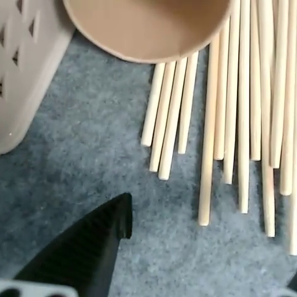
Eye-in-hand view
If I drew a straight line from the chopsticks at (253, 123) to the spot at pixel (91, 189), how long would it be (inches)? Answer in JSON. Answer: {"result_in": 3.7}
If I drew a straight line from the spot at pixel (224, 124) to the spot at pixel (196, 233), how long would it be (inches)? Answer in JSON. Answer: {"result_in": 2.4}
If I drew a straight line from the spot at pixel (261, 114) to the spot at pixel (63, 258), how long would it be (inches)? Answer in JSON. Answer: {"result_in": 4.9}
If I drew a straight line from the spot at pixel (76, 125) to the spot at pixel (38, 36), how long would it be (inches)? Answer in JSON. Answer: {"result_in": 1.8}
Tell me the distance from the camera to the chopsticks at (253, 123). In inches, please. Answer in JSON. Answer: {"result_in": 6.0}
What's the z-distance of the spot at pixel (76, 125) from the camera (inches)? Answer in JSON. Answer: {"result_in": 5.9}
